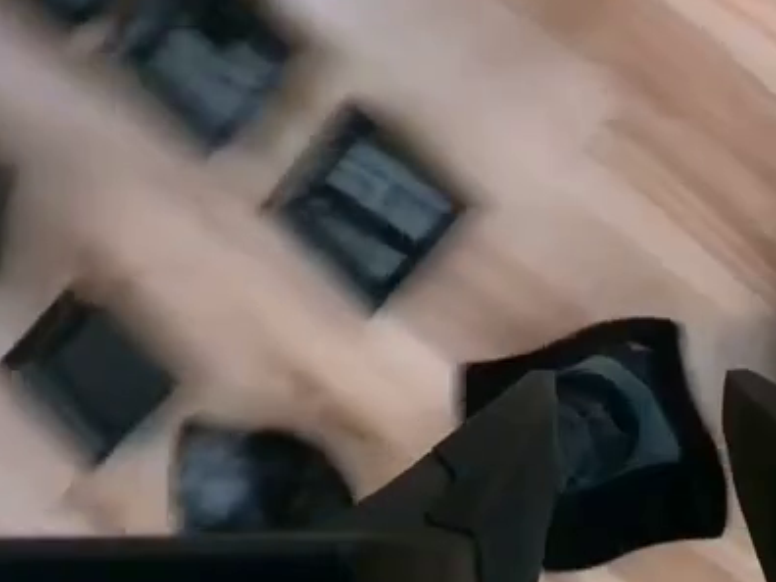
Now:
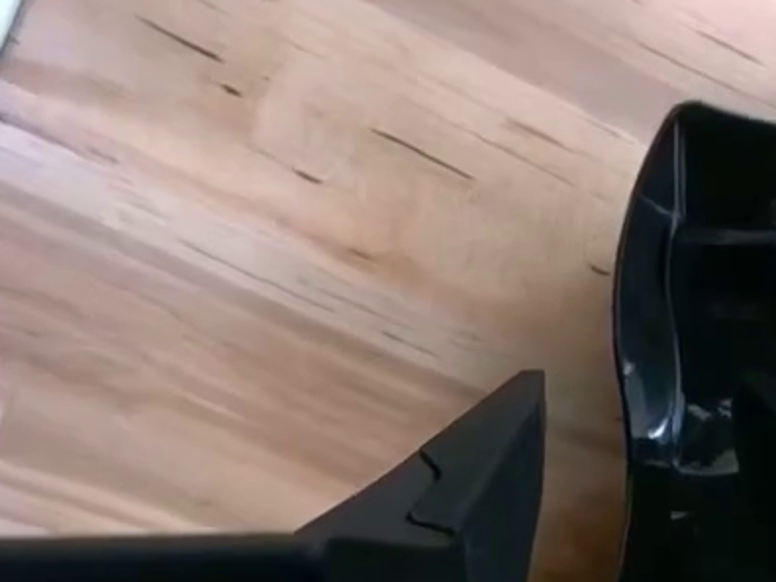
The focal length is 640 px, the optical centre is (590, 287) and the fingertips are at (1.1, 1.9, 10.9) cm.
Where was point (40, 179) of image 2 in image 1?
[678, 0]
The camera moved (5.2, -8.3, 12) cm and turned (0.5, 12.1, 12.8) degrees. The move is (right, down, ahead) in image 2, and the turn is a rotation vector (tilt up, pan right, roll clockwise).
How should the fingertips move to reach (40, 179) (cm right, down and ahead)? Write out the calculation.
Match in image 1: (678, 0)
Lens distortion: small
With the camera's turn undone = (678, 0) rotated by (-0.5, -12.1, -12.8) degrees = (478, 8)
Disparity in x = 478 - 40 = 438 px
Pixels from centre = 478 - 590 = -112 px
Depth = (focal length · move right - pixels from centre · move ahead) / disparity = (640 · 5.2 - (-112) · 12) / 438 = (3328 - (-1344)) / 438 = 4672 / 438 = 10.7 cm
Right of the camera = (x - centre x) · depth / focal length = (40 - 590) · 10.7 / 640 = -9.2 cm
Down from the camera = (y - centre y) · depth / focal length = (179 - 287) · 10.7 / 640 = -1.8 cm
From the fingertips = (right, down, depth) - fingertips = (-9.2, -1.8, 10.7) - (1.1, 1.9, 10.9) = (-10.3, -3.7, -0.2) cm
Is that point where the fingertips would close? no
